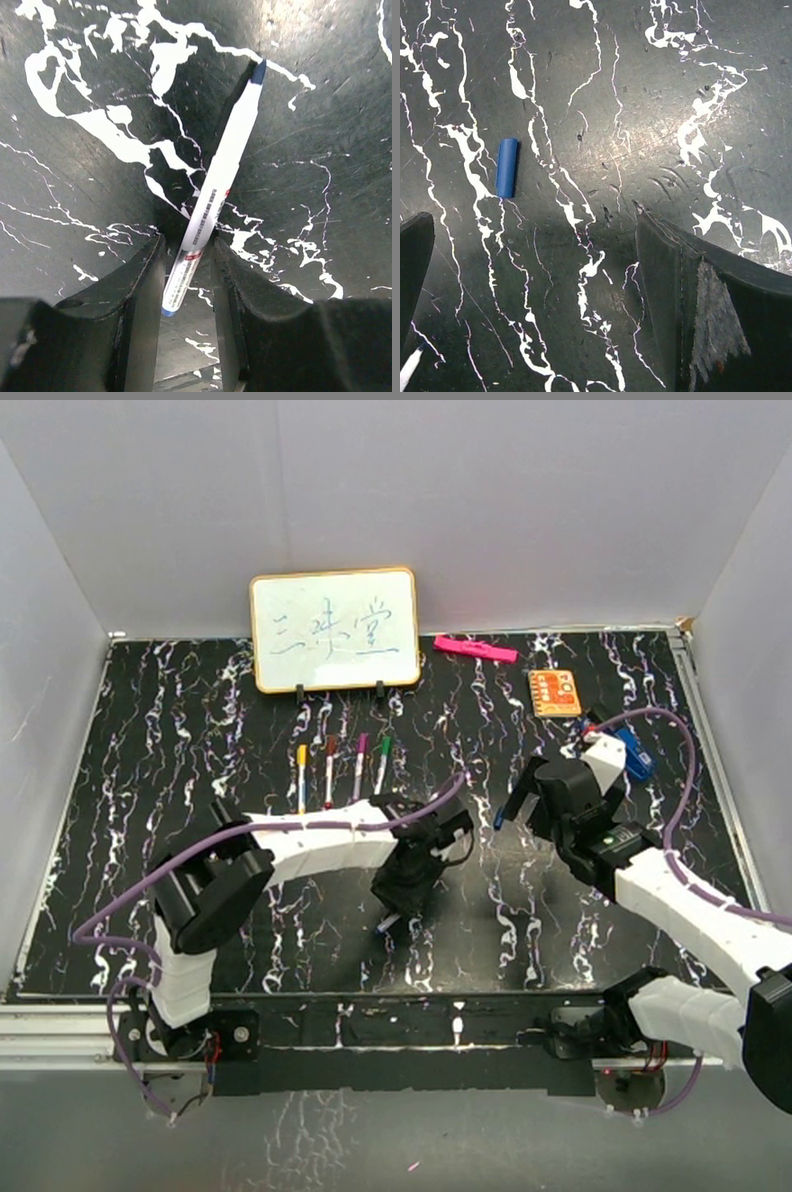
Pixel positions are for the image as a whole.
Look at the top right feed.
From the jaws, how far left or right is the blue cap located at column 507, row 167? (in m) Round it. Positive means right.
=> -0.02
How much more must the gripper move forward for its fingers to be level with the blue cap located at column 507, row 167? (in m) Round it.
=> 0.08
